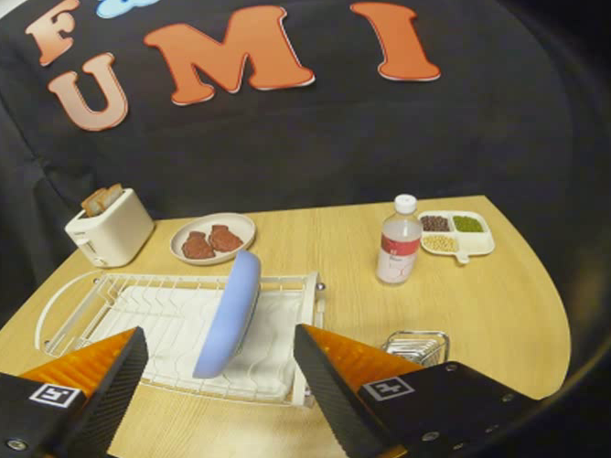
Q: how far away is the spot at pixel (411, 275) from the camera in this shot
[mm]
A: Around 503 mm.
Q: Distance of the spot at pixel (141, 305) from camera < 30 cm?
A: Nope
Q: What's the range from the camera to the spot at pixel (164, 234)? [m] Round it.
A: It's 0.69 m away.
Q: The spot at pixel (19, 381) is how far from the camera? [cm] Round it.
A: Approximately 5 cm.
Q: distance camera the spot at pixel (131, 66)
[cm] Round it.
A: 52 cm, roughly.
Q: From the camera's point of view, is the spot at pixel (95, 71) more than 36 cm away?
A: Yep
